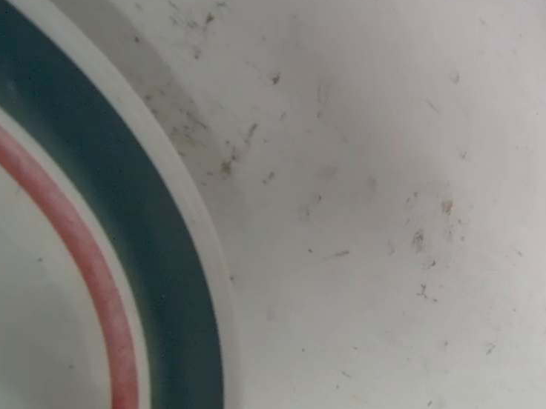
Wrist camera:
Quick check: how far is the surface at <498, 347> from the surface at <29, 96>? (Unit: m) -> 0.14
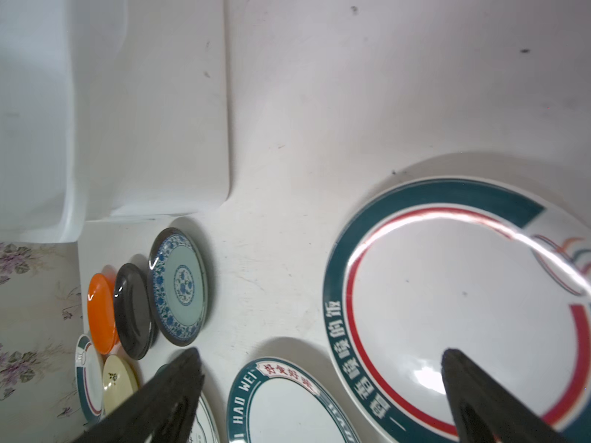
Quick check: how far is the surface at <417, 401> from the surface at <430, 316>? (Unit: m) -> 0.06
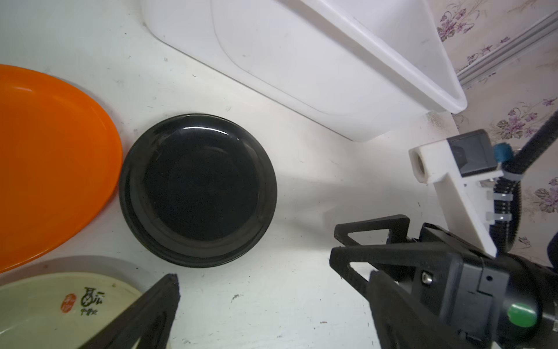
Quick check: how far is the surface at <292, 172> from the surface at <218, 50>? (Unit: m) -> 0.17
